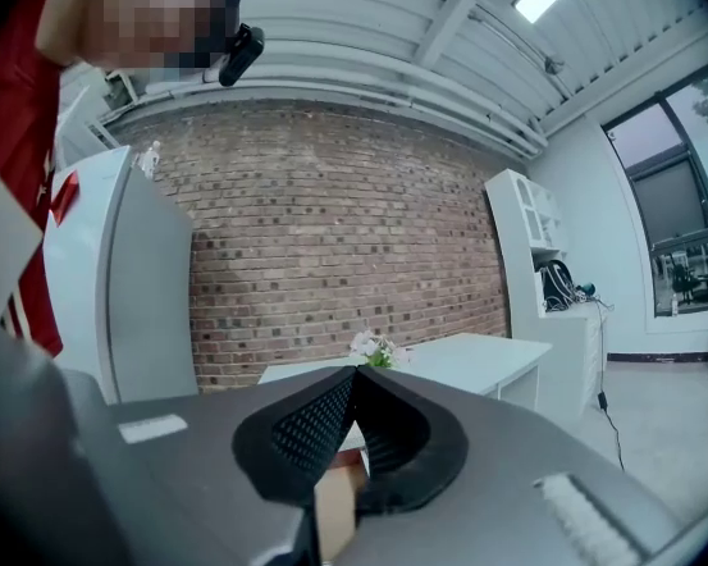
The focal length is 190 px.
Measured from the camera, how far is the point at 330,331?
0.983 metres

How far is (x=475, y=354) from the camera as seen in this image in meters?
0.761

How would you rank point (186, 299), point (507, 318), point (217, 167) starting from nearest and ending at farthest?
point (186, 299), point (217, 167), point (507, 318)

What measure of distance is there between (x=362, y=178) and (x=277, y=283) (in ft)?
2.690

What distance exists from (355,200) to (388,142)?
0.601 metres

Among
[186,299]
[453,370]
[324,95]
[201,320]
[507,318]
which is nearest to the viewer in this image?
[453,370]

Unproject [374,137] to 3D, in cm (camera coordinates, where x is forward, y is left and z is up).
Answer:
(117.5, -14.6, 105.3)

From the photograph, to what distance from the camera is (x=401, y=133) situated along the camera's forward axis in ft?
4.081

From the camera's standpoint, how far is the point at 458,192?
131.8 cm

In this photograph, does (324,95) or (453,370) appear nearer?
(453,370)

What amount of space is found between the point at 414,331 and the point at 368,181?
3.184 feet

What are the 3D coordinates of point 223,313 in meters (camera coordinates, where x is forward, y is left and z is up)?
(0.856, 0.649, -0.157)

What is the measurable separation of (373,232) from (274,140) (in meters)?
0.877

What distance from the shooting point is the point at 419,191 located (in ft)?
3.986

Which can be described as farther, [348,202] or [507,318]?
[507,318]

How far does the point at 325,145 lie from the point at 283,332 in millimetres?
1165

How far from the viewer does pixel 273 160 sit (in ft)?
3.224

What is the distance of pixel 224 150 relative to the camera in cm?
90.9

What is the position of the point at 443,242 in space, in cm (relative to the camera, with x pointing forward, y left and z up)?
(122.1, -61.3, 27.1)

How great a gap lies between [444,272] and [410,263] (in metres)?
0.269

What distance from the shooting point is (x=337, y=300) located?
1.009 m

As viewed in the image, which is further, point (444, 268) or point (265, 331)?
point (444, 268)

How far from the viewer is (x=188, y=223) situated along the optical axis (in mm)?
739
